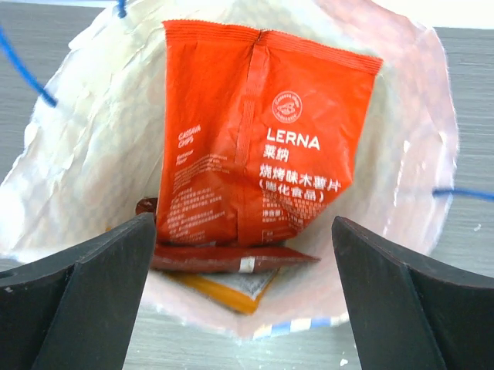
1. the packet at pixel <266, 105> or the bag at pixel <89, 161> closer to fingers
the packet
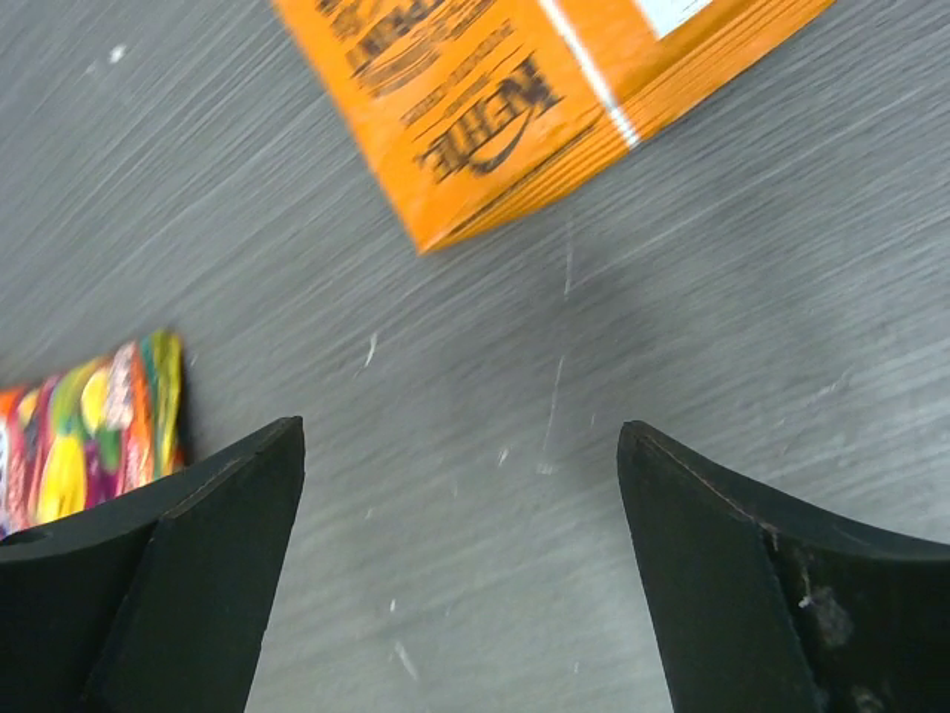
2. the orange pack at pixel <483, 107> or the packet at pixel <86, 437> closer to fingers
the orange pack
